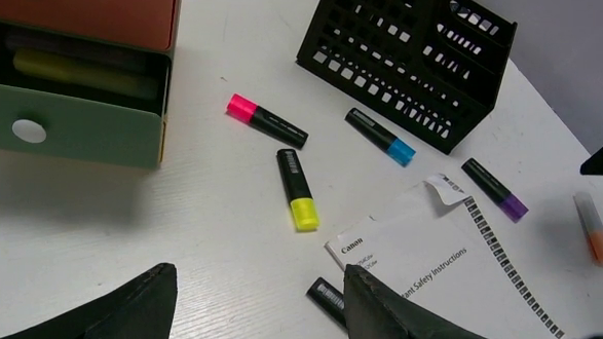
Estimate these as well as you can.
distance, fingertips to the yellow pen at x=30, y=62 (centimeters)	31.7
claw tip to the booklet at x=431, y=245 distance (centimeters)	36.7
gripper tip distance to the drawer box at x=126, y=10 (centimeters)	23.2
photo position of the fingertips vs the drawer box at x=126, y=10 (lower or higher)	lower
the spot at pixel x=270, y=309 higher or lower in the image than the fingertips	lower
